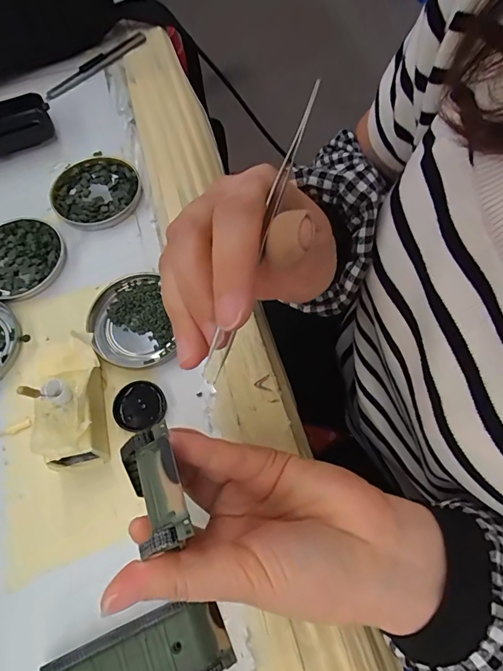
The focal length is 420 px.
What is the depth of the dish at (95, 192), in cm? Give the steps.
Edges: (49, 192), (141, 192)
Actual span ≈ 8.3 cm
Span in the image = 141 - 49 = 92 px
Depth = focal length × actual span / span in the image = 420 × 8.3 / 92 = 37.9 cm
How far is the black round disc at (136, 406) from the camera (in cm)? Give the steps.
Edges: (112, 406), (167, 406)
Actual span ≈ 3.8 cm
Span in the image = 167 - 112 = 55 px
Depth = focal length × actual span / span in the image = 420 × 3.8 / 55 = 29.0 cm
